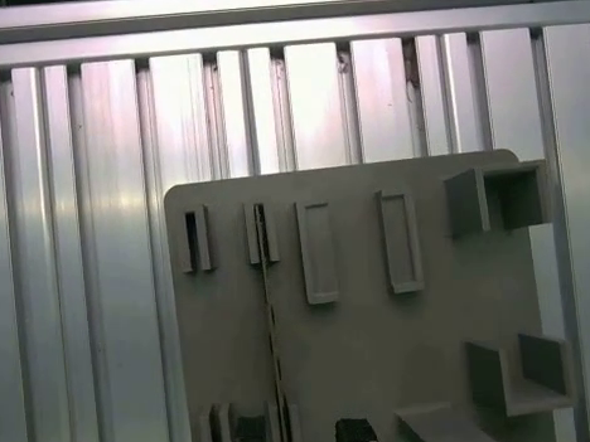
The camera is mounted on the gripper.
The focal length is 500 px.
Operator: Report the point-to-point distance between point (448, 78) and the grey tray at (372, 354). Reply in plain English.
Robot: About 17.0cm.
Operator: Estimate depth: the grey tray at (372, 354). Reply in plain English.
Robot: Its depth is about 28.1cm.
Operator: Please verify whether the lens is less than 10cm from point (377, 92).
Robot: no
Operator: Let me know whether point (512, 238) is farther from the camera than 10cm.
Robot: yes
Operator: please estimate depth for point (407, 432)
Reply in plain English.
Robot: 27.1cm.
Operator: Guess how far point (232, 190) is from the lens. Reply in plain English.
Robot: The depth is 28.2cm.
